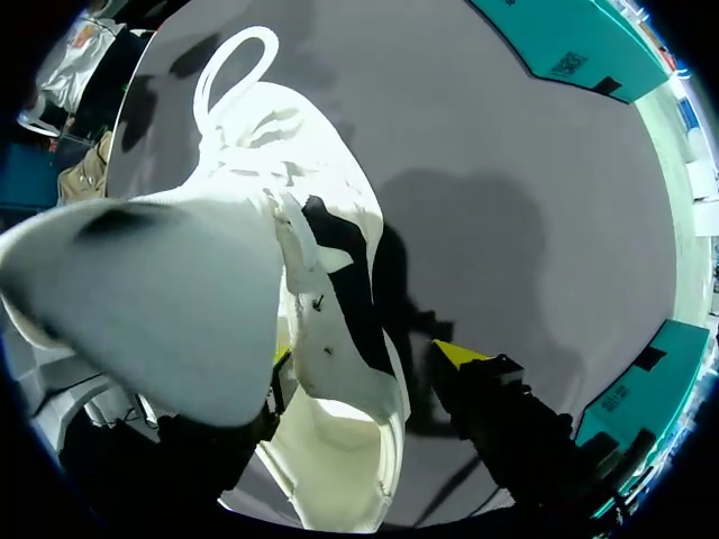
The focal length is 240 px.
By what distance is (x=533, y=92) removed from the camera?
0.154m

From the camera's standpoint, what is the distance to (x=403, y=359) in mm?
169

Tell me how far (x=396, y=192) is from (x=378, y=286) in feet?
0.227

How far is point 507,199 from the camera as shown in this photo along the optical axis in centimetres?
16.1

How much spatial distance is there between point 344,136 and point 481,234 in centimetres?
12.9

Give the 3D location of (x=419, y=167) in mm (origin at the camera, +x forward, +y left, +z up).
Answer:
(166, -41, 67)

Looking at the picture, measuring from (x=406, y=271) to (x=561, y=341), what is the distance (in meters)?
0.171

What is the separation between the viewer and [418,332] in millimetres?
168

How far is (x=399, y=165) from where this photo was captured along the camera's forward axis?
167 millimetres

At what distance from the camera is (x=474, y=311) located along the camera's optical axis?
0.540ft

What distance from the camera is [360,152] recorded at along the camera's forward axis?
168 millimetres

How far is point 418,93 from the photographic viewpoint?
0.164 m

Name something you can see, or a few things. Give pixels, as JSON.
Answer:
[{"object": "teal box", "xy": [573, 46]}, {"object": "shoe", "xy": [282, 225]}]

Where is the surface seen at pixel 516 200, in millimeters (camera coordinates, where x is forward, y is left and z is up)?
(161, -122, 47)

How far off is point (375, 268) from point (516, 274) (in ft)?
0.369
